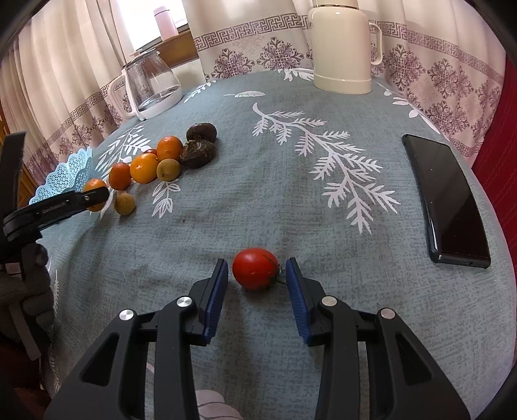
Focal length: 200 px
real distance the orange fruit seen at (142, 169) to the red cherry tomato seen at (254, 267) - 19.3 cm
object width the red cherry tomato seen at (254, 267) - 2.7 cm
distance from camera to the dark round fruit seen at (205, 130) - 22.9 cm
